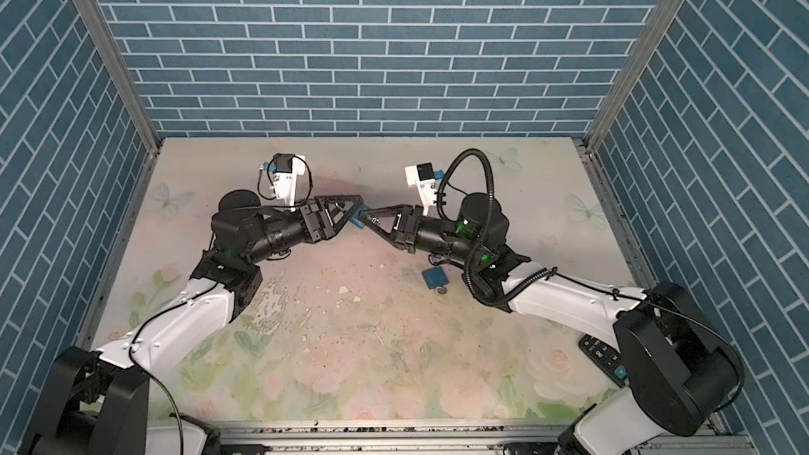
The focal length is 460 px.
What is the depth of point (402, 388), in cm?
84.2
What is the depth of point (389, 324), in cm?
91.7
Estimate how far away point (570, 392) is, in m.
0.840
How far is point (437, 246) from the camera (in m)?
0.720
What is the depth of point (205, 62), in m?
1.079
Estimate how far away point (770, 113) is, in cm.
73.7
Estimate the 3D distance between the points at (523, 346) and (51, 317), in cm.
89.2
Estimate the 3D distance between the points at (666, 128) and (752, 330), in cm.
42.3
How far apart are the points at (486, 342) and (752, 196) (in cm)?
51.4
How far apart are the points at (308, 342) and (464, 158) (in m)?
0.470
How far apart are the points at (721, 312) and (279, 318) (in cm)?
82.6
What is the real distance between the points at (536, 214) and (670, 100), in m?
0.366
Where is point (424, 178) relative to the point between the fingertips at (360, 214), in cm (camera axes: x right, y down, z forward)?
10.6, -6.1, -1.5
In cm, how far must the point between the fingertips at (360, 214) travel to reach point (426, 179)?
12.4
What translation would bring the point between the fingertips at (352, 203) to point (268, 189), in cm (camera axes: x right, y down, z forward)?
-13.0, -2.3, -4.9
